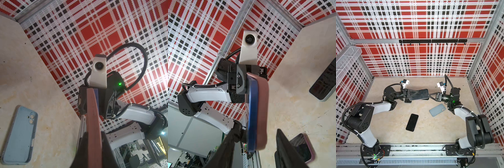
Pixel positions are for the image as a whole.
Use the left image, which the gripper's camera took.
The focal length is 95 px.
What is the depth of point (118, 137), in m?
0.458
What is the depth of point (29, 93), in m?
0.377
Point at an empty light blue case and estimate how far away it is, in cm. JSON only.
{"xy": [20, 135], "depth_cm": 27.7}
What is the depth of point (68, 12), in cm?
58.6
